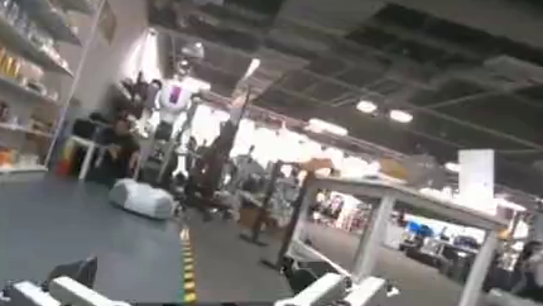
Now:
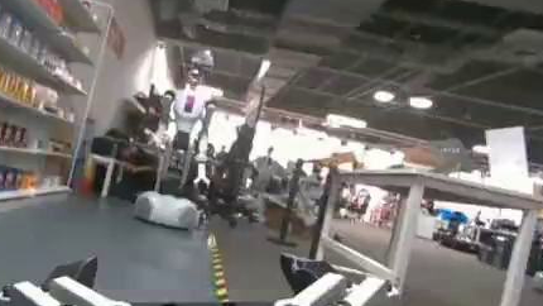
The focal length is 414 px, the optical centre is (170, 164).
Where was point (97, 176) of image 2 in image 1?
[76, 158]
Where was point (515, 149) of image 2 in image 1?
[484, 171]
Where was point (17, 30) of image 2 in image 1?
[4, 1]
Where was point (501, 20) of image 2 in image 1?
[485, 45]
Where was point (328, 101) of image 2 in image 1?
[312, 106]
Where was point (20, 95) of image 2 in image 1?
[3, 69]
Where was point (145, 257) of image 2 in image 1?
[116, 244]
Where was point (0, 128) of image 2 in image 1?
out of view
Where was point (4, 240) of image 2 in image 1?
out of view
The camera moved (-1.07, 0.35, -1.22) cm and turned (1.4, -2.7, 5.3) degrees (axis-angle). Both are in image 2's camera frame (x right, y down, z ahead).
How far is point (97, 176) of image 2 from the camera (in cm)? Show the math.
Match in image 1: (76, 158)
Lens distortion: small
Without the rotation = (76, 158) rotated by (-1.4, 2.7, -5.3) degrees = (97, 176)
Parallax in x = 97 - 97 = 0 px, too small to triangulate
Depth ≈ 540.1 cm
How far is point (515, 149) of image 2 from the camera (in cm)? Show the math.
Match in image 1: (484, 171)
Lens distortion: too large to triangulate
Depth ≈ 176.4 cm
